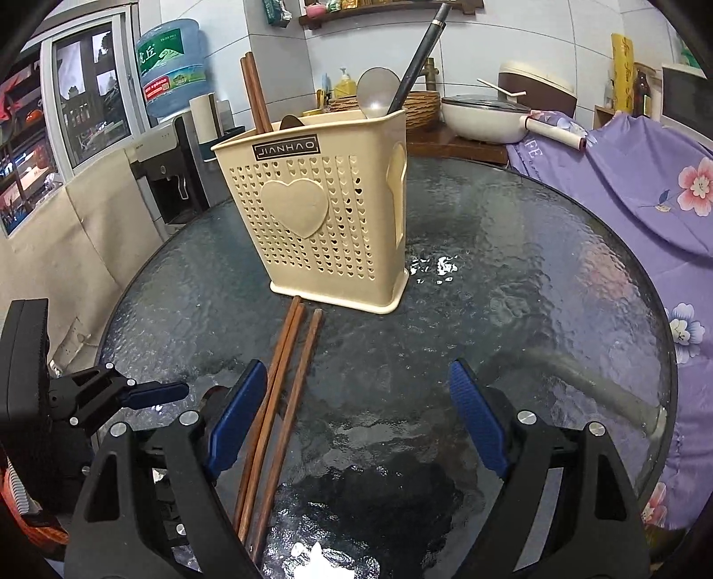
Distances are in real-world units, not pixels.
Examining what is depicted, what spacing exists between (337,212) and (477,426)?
15.1cm

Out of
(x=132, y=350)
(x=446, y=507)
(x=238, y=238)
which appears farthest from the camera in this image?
(x=238, y=238)

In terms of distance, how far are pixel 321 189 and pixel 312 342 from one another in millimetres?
118

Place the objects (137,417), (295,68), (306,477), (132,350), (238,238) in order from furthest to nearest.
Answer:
(295,68)
(238,238)
(132,350)
(137,417)
(306,477)

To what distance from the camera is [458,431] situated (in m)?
0.150

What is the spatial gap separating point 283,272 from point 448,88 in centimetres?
111.6

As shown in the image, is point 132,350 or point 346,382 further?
point 132,350

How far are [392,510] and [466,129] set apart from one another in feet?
2.724

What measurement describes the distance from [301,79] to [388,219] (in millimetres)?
1180

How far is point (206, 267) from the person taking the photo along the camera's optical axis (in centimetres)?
33.6

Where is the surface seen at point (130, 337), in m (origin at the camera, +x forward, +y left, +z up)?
(0.252, 0.280, -0.062)

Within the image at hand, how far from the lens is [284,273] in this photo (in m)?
0.252

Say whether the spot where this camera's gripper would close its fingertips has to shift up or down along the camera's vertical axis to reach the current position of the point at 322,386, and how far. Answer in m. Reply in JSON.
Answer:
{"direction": "down", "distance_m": 0.036}

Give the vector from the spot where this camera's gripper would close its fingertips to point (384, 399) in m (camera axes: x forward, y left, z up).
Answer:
(0.048, -0.019, -0.040)

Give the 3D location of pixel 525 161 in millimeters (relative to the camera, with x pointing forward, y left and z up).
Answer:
(584, -460, 342)

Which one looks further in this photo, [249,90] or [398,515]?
[249,90]

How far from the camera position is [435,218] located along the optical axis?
35.0 centimetres

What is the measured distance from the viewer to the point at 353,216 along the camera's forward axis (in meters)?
0.177

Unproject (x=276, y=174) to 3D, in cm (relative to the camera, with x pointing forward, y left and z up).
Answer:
(17.4, 5.5, 7.9)

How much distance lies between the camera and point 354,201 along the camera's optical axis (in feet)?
0.550

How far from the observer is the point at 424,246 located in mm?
304

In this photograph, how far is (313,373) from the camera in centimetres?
19.9

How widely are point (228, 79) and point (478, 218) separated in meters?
1.026

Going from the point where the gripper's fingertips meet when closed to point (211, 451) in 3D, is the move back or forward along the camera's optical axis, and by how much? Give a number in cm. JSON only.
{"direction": "back", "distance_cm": 7.0}

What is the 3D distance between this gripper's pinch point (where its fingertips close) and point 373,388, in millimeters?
66

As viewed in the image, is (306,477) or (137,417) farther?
(137,417)

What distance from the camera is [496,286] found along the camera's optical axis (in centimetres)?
24.2
